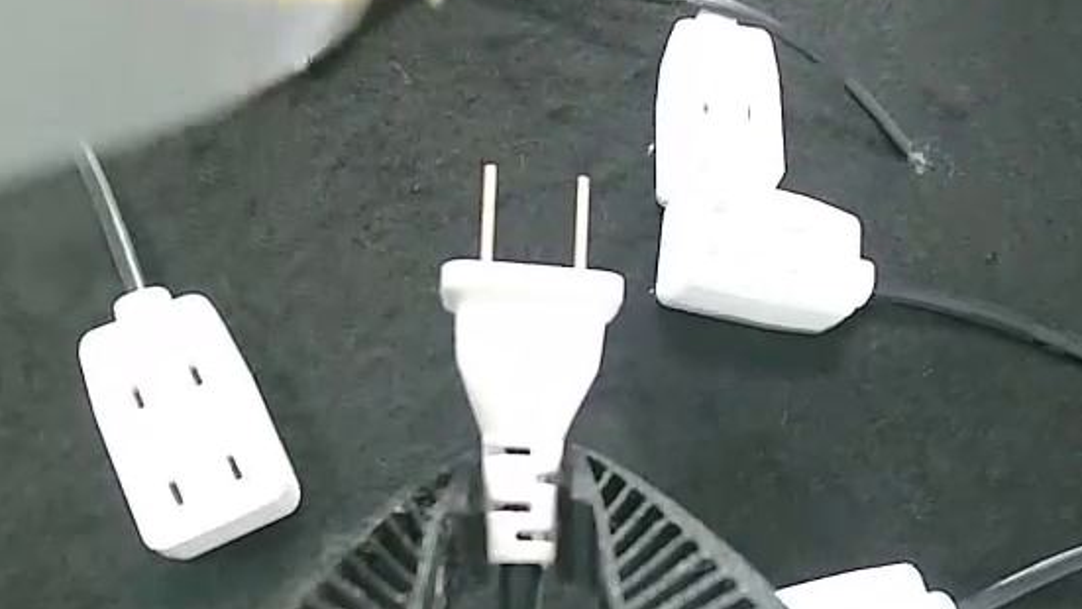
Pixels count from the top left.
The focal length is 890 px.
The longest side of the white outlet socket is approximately fifty-nine millimetres.
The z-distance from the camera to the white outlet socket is one hundred eighty-four millimetres.
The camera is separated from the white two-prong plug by one hundred twenty-nine millimetres.
